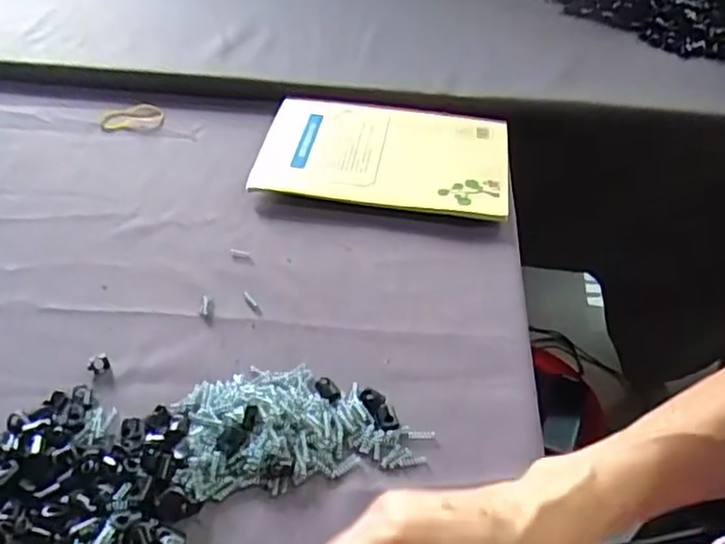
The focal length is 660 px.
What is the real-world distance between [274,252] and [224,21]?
483 millimetres

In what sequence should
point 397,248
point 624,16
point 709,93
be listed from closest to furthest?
point 397,248 → point 709,93 → point 624,16

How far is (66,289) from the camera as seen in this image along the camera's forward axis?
0.468 m

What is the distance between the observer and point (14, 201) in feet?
1.752

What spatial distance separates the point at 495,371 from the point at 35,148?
440 mm

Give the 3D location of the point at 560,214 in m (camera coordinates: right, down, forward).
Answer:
(0.230, -0.066, 0.747)

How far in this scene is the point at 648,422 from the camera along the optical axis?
1.084 ft

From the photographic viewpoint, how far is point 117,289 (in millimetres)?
470

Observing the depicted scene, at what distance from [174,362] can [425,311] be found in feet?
0.553

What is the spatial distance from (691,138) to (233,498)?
1.783 feet

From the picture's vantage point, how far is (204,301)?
0.458m

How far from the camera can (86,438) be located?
38.4cm

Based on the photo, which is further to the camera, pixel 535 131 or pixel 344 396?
pixel 535 131

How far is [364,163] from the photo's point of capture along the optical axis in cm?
54.0

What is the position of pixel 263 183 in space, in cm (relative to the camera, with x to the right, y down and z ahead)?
(-7.8, -7.2, 53.1)

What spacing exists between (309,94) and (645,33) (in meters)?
0.389

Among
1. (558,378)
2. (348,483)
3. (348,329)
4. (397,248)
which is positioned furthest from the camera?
(558,378)

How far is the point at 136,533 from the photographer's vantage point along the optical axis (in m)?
0.336

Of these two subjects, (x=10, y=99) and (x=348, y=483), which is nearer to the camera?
(x=348, y=483)

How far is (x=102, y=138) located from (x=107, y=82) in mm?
84

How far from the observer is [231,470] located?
36.9cm

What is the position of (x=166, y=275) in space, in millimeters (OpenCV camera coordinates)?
(-139, 2, 480)

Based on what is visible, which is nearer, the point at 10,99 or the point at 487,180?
the point at 487,180
